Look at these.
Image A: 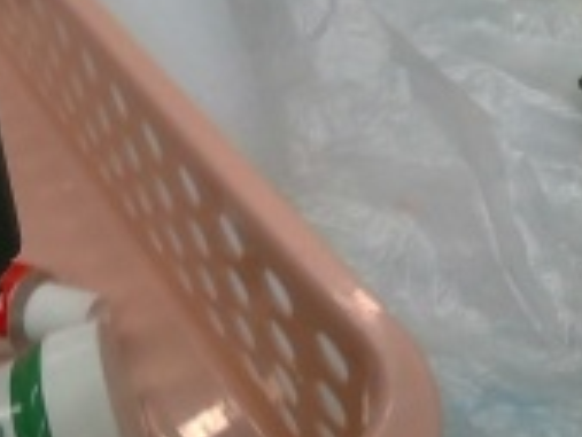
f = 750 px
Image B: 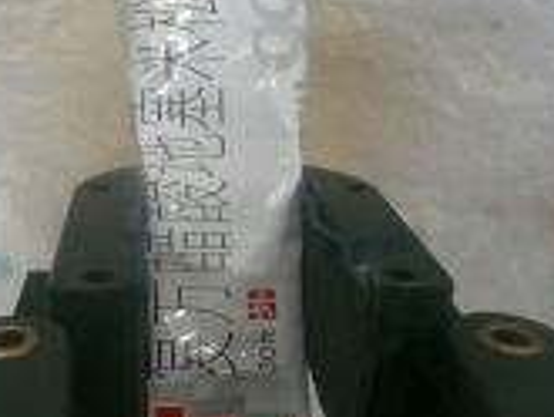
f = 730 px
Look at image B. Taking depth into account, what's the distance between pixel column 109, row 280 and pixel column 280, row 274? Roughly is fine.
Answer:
around 1 in
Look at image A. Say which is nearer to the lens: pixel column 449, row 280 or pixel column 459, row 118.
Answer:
pixel column 449, row 280
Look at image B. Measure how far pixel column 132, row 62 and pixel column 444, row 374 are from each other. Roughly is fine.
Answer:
around 2 in
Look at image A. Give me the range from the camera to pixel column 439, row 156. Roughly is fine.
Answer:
around 9 in
